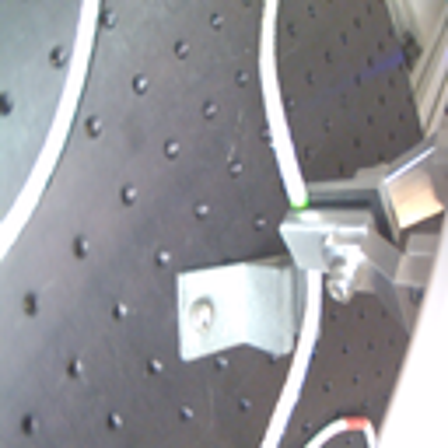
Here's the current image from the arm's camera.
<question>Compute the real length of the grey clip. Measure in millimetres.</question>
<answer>48</answer>
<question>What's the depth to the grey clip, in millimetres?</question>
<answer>175</answer>
